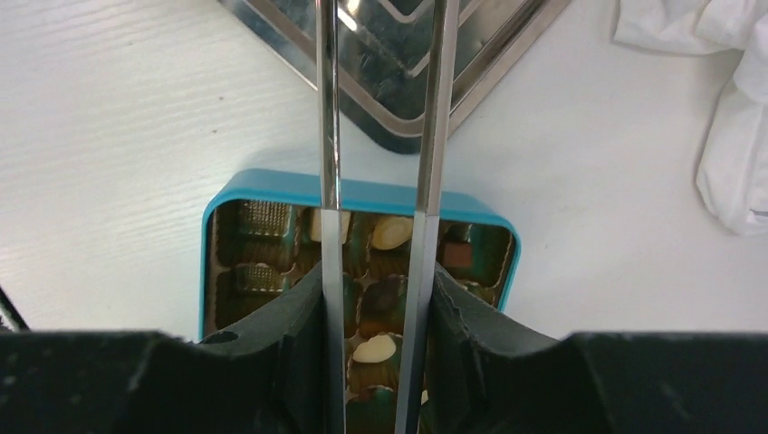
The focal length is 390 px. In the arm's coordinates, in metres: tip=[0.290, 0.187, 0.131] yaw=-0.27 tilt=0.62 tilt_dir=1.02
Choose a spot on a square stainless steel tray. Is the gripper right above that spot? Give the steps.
Square stainless steel tray: pixel (385, 29)
Going straight down, the gripper lands at: (356, 214)
Offset right in the image ≈ 0.027 m
Offset up in the image ≈ 0.100 m
Image right, in the arm's axes = (cos(yaw), sin(yaw)) = (cos(-0.27), sin(-0.27)) = (0.964, -0.267)
Image up, in the arm's axes = (-sin(yaw), cos(yaw)) = (0.267, 0.964)
Move = offset right × image right + offset up × image up = 0.027 × (0.964, -0.267) + 0.100 × (0.267, 0.964) = (0.053, 0.089) m
Target = tip + move = (0.290, 0.187) + (0.053, 0.089) = (0.343, 0.276) m
Distance to move = √(0.053² + 0.089²) = 0.104 m
Lined up (within 0.02 m)? 0.104 ≥ 0.02, so no
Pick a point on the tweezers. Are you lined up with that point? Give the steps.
Tweezers: pixel (441, 76)
Going straight down, the gripper lands at: (356, 214)
Offset right in the image ≈ 0.011 m
Offset up in the image ≈ 0.064 m
Image right, in the arm's axes = (cos(yaw), sin(yaw)) = (cos(-0.27), sin(-0.27)) = (0.964, -0.267)
Image up, in the arm's axes = (-sin(yaw), cos(yaw)) = (0.267, 0.964)
Move = offset right × image right + offset up × image up = 0.011 × (0.964, -0.267) + 0.064 × (0.267, 0.964) = (0.028, 0.059) m
Target = tip + move = (0.290, 0.187) + (0.028, 0.059) = (0.318, 0.246) m
Distance to move = √(0.028² + 0.059²) = 0.065 m
Lined up (within 0.02 m)? 0.065 ≥ 0.02, so no
